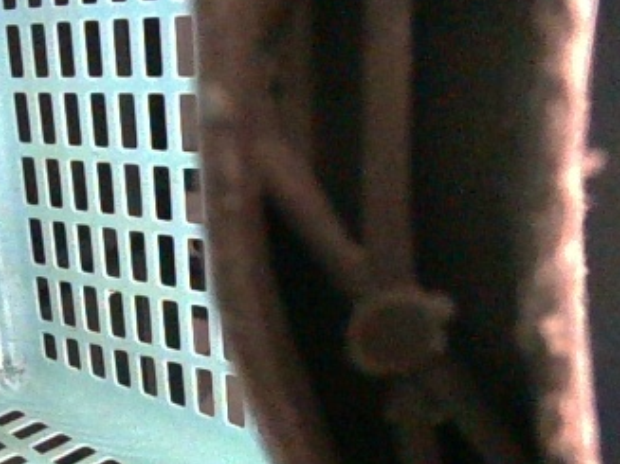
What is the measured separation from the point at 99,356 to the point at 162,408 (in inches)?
1.51

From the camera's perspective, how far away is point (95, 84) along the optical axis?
0.297m

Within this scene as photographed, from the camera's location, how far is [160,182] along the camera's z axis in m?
0.294

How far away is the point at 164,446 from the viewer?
1.016 feet

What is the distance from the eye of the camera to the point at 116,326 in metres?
0.322

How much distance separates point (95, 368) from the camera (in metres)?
0.334

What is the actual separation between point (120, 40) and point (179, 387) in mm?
140

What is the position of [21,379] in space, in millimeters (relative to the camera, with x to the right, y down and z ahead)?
(-136, 69, 349)

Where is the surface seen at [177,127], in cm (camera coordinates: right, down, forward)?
(-4.9, -3.9, 28.5)

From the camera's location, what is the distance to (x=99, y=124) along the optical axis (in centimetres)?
30.1

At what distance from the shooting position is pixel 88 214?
0.314 m

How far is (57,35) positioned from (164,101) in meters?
0.055

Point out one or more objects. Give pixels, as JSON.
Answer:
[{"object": "brown handle", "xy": [410, 334]}]

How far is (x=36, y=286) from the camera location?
33.8 centimetres

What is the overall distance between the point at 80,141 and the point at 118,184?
0.025 meters
